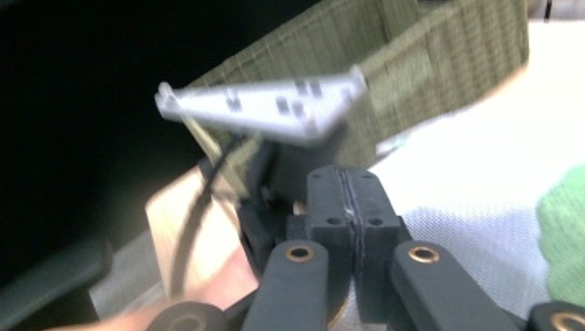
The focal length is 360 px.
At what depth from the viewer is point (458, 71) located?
1.242 feet

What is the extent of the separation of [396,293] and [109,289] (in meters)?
1.715

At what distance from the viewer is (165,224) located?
49.5 cm

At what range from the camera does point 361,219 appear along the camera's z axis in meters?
0.081

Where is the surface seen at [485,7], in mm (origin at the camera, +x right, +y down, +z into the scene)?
(201, -165, 366)

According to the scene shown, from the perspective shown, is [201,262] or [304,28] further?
[304,28]

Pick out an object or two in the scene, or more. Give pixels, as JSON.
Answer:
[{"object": "white cloth", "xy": [486, 224]}]

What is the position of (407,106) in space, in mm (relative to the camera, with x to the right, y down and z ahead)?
(118, -60, 361)

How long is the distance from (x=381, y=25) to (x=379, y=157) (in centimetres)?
34.4

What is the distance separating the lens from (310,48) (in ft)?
1.877

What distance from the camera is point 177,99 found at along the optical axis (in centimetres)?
15.1

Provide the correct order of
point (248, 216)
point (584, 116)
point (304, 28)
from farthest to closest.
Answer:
1. point (304, 28)
2. point (584, 116)
3. point (248, 216)

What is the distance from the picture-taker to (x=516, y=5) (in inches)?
15.20

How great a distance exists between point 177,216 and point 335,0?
16.09 inches

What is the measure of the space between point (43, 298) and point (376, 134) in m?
0.390

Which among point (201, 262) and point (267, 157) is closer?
point (267, 157)

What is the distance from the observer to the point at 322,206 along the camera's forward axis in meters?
0.086

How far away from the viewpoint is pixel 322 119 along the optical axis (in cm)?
13.9
